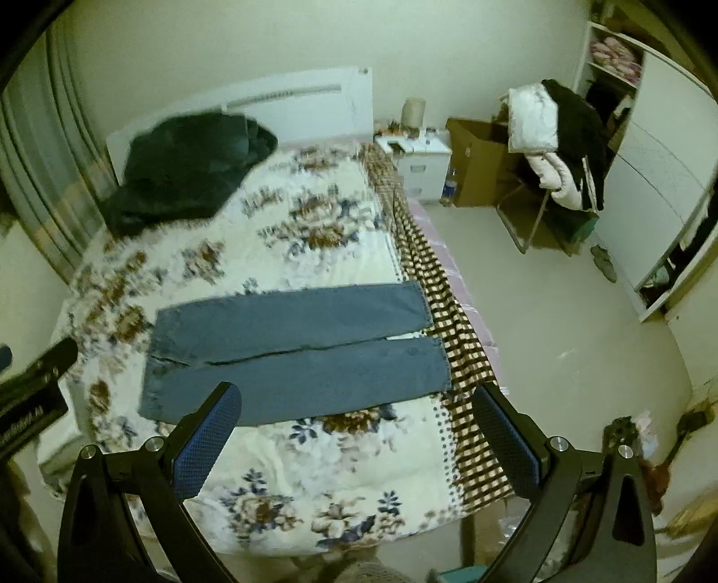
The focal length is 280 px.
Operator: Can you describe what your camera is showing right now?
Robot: My gripper is over a bed with a floral cover in a bedroom, with a pair of jeans laid flat on it and a nightstand, a chair piled with clothes and a wardrobe beyond.
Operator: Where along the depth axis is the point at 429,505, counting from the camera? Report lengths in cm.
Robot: 47.9 centimeters
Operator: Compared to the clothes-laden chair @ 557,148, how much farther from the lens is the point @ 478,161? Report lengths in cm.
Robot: 44.3 centimeters
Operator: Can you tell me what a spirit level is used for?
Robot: Checking whether a surface is level.
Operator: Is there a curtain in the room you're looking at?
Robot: Yes, on the left.
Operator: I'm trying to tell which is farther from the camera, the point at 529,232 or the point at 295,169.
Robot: the point at 529,232
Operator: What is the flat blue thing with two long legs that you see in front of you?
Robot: A pair of jeans.
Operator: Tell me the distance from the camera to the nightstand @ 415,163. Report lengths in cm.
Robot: 144.2 centimeters
